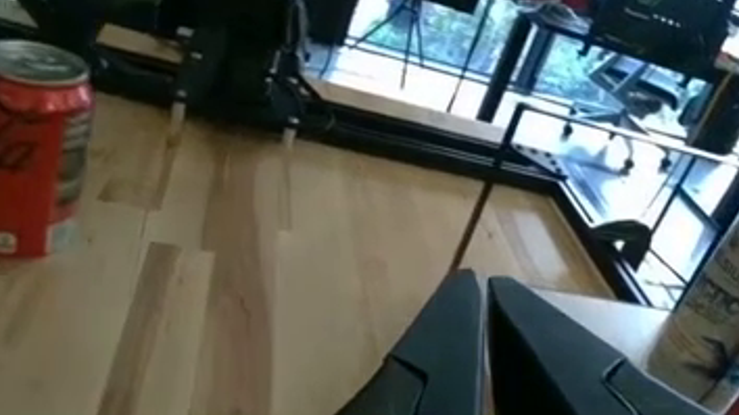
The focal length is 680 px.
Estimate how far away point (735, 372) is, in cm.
41.7
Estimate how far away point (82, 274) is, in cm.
42.1
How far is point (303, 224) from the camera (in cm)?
56.0
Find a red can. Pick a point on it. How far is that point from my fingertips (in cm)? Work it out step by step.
Where the fingertips would meet: pixel (500, 300), depth ≈ 10.9 cm
Red can: pixel (30, 111), depth ≈ 36.4 cm
Forward = object depth − fingertip depth = 36.4 − 10.9 = 25.5 cm
Right of the fingertips ≈ -23.0 cm
Down from the fingertips ≈ -5.9 cm
Total distance = √(forward² + right² + down²) = √(25.5² + (-23.0)² + (-5.9)²) = 34.8 cm
